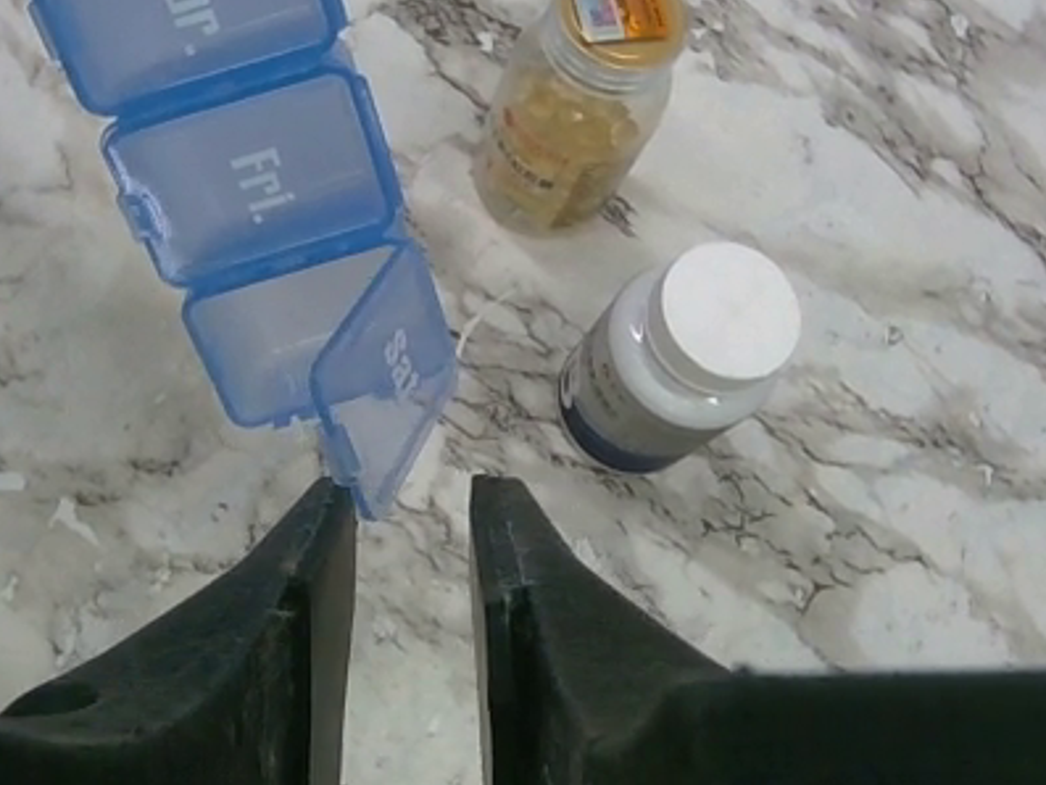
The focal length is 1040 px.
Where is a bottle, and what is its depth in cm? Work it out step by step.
Pixel: (681, 362)
Opposite edges: (631, 283), (723, 428)
Apparent size = √((723 − 631)² + (428 − 283)²) = 172 px
Actual size ≈ 4.7 cm
Distance from the camera = focal length × actual size / apparent size = 1040 × 4.7 / 172 = 28.4 cm
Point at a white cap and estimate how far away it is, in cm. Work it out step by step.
Pixel: (723, 330)
Opposite edges: (649, 317), (799, 317)
Apparent size = 799 − 649 = 150 px
Actual size ≈ 4.0 cm
Distance from the camera = focal length × actual size / apparent size = 1040 × 4.0 / 150 = 27.7 cm
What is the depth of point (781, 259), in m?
0.378
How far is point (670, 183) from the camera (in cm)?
38.0
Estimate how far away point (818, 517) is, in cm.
34.8
